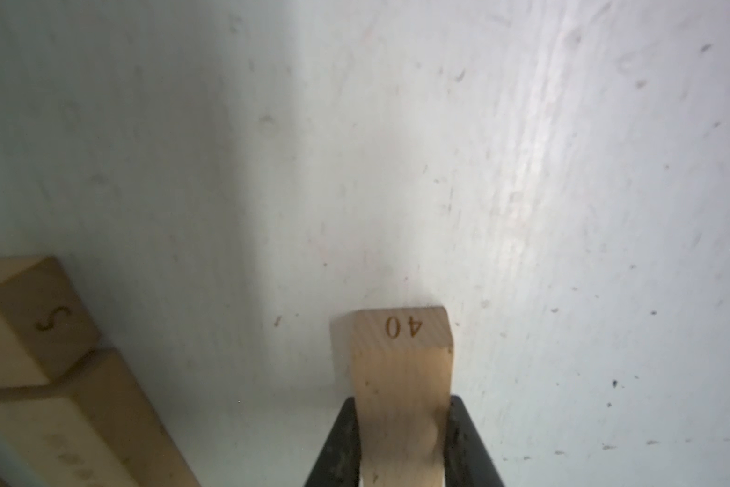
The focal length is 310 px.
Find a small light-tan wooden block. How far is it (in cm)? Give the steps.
Pixel: (402, 340)
Opposite edges: (357, 413), (447, 413)
Size in pixels = 447 − 357 = 90 px
True size ≈ 2.3 cm
Distance from the camera = focal length × true size / size in pixels = 310 × 2.3 / 90 = 7.9 cm
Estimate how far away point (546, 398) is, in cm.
9.7
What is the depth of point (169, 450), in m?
0.096
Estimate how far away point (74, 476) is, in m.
0.080
